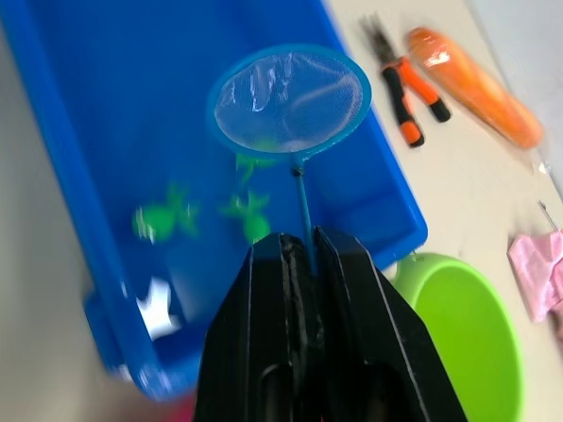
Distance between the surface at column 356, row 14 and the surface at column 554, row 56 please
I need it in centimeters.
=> 36.7
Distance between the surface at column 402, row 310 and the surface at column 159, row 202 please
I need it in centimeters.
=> 17.1
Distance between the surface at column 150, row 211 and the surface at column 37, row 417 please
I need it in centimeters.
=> 10.9
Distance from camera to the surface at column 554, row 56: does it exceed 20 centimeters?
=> Yes
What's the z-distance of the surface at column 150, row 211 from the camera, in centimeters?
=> 20.2
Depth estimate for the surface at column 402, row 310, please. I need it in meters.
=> 0.066
